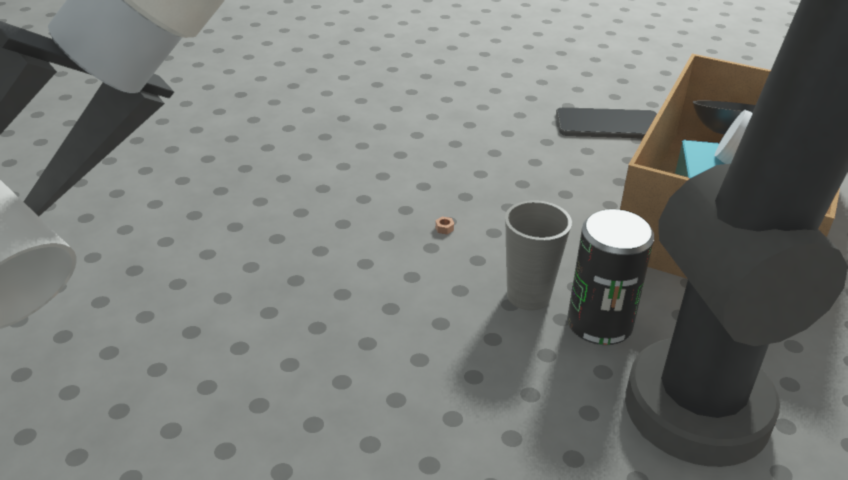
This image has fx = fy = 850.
Question: What is the distance between the camera and point (593, 132) (millimeters)? Digits only.
Answer: 1152

Question: What's the z-distance of the nut @ (444, 225) from the camera (millimeters)? Digits only.
Answer: 973

Question: I'd like to know the distance between the can @ (609, 276) and the cup @ (534, 253). Report lengths in millimeters. Digits only.
Answer: 78

Question: What's the depth of the cup @ (534, 253) in this frame (millimeters)? Digits only.
Answer: 822

